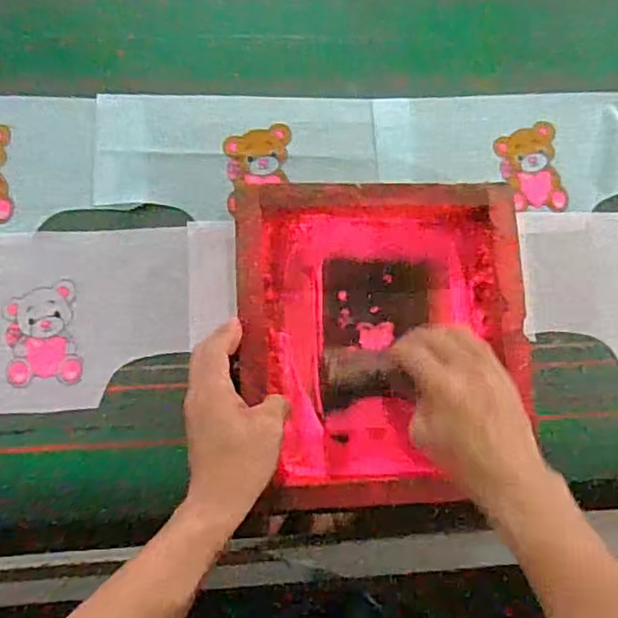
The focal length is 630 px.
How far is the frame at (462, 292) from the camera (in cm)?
53.8
